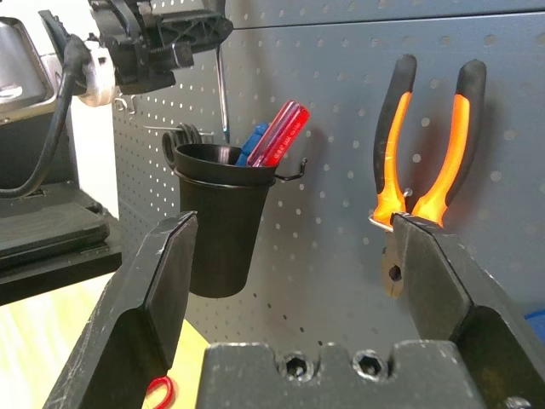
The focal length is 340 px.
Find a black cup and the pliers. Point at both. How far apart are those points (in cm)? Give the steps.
Black cup: at (226, 193), depth ≈ 25.0 cm
Pliers: at (430, 208), depth ≈ 20.8 cm
Difference across the image ≈ 13.2 cm
Depth difference = 25.0 − 20.8 = 4.2 cm
Total distance = √(difference across the image² + depth difference²) = √(13.2² + 4.2²) = 13.9 cm
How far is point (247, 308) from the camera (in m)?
0.410
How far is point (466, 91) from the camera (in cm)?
18.2
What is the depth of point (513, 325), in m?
0.071
